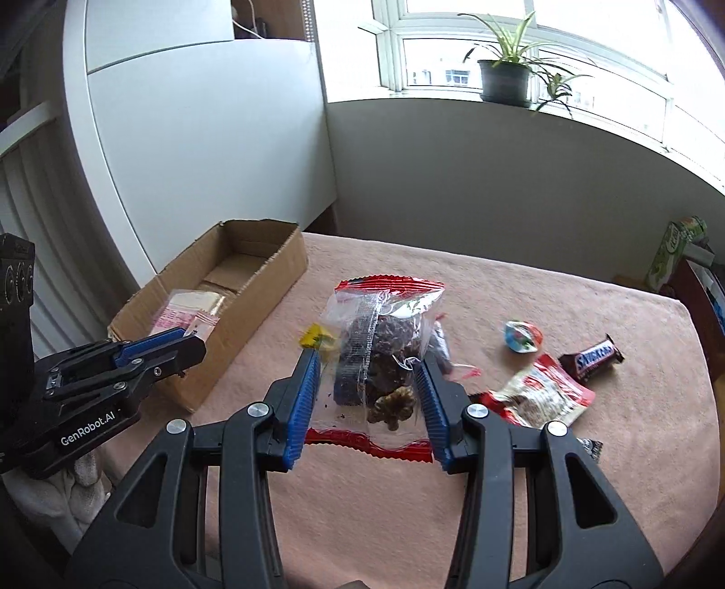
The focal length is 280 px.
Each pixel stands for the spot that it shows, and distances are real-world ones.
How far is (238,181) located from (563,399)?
1.985 feet

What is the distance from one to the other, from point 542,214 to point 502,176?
0.161 m

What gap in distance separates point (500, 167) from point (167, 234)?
0.756 metres

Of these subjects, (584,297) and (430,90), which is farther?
(430,90)

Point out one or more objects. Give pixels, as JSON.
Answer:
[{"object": "clear red-edged nut bag", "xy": [381, 353]}]

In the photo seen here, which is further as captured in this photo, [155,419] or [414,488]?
[155,419]

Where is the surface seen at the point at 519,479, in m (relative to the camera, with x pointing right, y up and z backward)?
(0.119, -0.148, -0.150)

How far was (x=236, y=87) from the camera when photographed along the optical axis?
39.9 cm

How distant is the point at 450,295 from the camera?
0.313 meters

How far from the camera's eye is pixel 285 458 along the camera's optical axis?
63mm

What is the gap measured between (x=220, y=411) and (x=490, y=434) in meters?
0.245

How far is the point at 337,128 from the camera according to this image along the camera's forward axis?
28.46 inches

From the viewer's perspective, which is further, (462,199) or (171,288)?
(462,199)

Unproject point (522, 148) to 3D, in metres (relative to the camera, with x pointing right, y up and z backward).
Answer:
(0.404, 0.350, -0.565)

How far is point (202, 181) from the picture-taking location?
0.406 meters

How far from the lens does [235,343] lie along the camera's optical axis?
0.871 ft

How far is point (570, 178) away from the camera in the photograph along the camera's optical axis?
548 mm

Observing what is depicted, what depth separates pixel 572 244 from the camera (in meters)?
0.653
